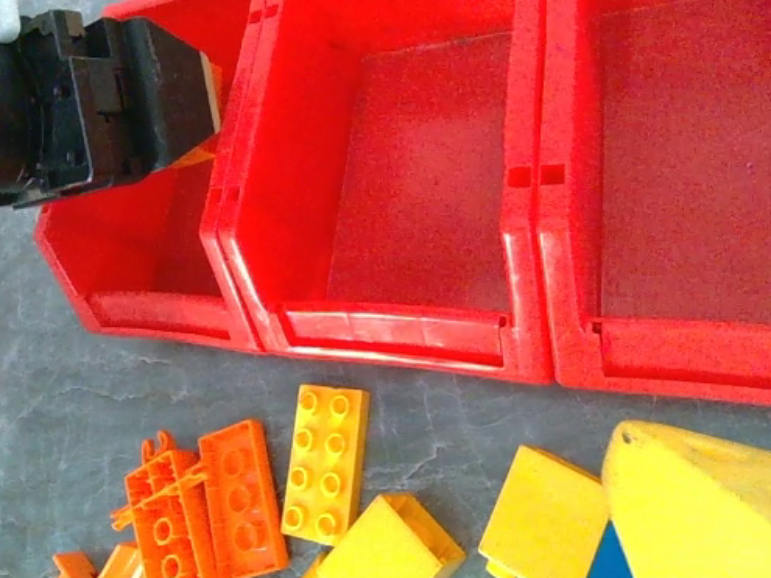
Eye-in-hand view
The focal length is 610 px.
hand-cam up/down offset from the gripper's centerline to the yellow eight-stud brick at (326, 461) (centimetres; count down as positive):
+13.6
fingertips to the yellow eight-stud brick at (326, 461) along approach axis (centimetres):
12.3
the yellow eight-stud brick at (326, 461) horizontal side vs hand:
right
